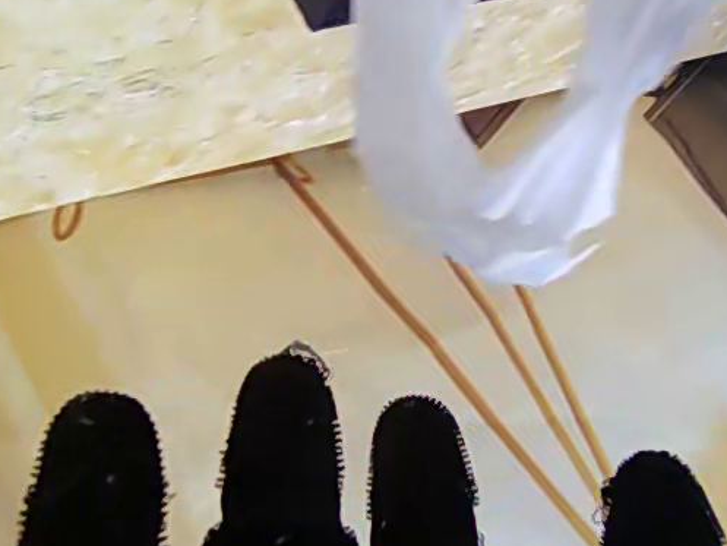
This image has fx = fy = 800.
Q1. Distance from camera: which is greater, the point at (660, 145) or the point at (236, 369)?
(A) the point at (236, 369)
(B) the point at (660, 145)
A1. (B)

Q2. the point at (673, 316) or the point at (25, 229) nearer to camera
(A) the point at (25, 229)
(B) the point at (673, 316)
A2. (A)

Q3. Find the depth of the point at (195, 290).
(A) 94.5 cm
(B) 51.9 cm
A3. (B)

